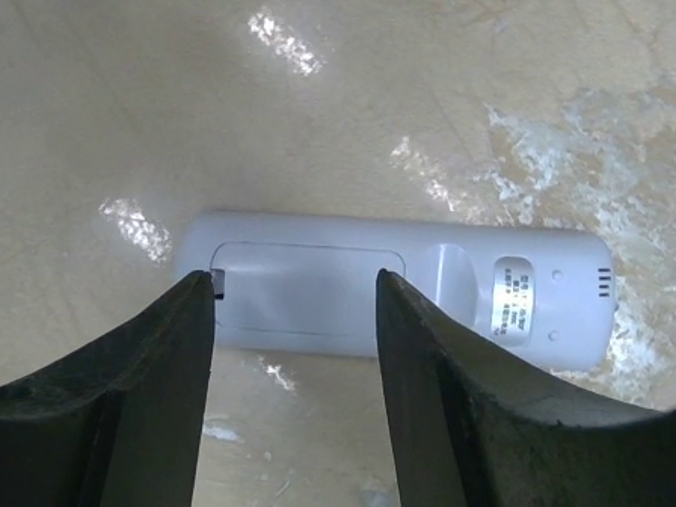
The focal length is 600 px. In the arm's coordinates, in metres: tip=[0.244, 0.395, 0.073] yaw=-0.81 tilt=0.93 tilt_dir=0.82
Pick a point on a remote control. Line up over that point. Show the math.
Remote control: at (310, 290)
Where the gripper would land: (303, 276)
Offset right in the image ≈ 0.002 m
Offset up in the image ≈ -0.005 m
Image right, in the arm's axes = (cos(yaw), sin(yaw)) = (cos(-0.81), sin(-0.81)) = (0.689, -0.724)
Image up, in the arm's axes = (-sin(yaw), cos(yaw)) = (0.724, 0.689)
Move = offset right · image right + offset up · image up = 0.002 · (0.689, -0.724) + (-0.005) · (0.724, 0.689) = (-0.002, -0.005) m
Target = tip + move = (0.244, 0.395) + (-0.002, -0.005) = (0.242, 0.390) m
Distance to move = √((-0.002)² + (-0.005)²) = 0.005 m
Lined up before moving (within 0.02 m)? 0.005 < 0.02, so yes
